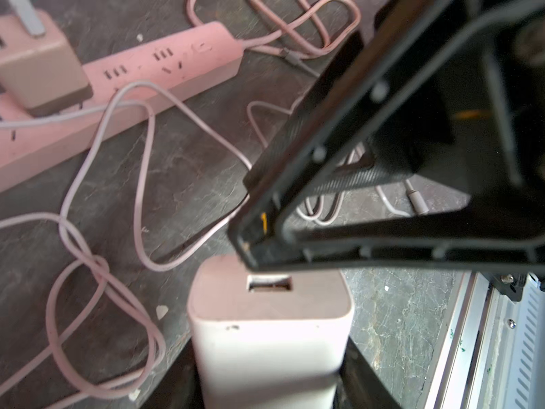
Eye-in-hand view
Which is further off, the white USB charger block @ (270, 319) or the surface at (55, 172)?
surface at (55, 172)
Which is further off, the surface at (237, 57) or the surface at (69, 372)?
surface at (237, 57)
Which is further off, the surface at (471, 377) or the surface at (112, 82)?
surface at (471, 377)
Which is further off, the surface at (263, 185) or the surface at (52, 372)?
surface at (52, 372)
